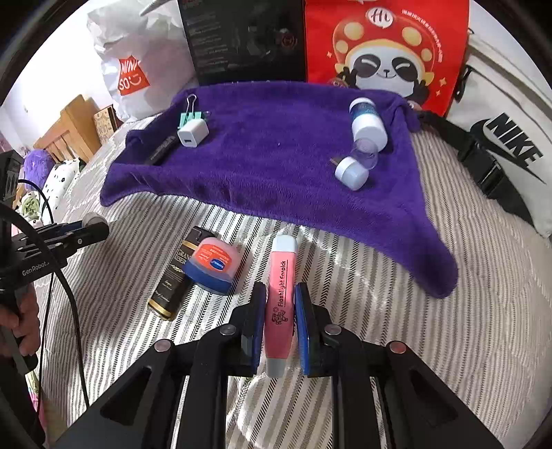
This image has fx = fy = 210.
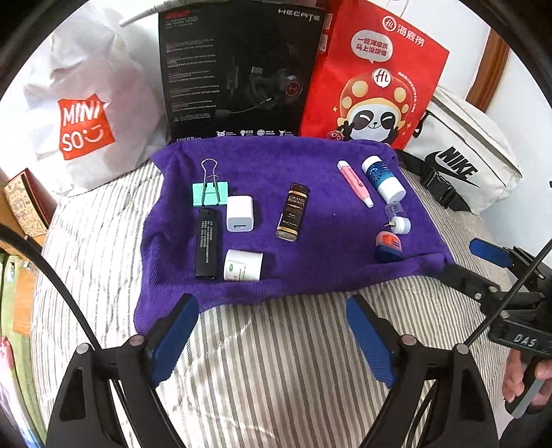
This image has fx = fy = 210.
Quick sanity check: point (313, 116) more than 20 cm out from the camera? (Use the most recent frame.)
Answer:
yes
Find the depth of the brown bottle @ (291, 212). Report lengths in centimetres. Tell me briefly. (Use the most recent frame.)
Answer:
Roughly 23.2 cm.
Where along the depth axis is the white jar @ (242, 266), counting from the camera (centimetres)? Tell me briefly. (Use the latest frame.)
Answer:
About 17.5 cm from the camera.
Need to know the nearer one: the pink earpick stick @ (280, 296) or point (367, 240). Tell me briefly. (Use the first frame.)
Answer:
Closer: the pink earpick stick @ (280, 296)
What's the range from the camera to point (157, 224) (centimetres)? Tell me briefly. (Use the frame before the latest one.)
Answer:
Looks like 18.4 cm.
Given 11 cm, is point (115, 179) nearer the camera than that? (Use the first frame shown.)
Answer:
no
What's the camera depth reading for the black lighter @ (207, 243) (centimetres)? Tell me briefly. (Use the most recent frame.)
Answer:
19.9 cm from the camera.
